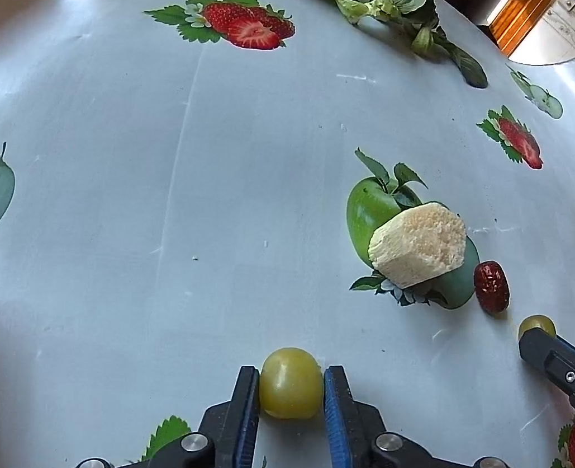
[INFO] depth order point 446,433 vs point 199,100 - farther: point 199,100
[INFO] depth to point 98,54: 154 millimetres
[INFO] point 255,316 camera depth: 134 millimetres
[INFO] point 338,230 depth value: 160 millimetres
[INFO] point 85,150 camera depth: 139 millimetres
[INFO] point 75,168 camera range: 135 millimetres
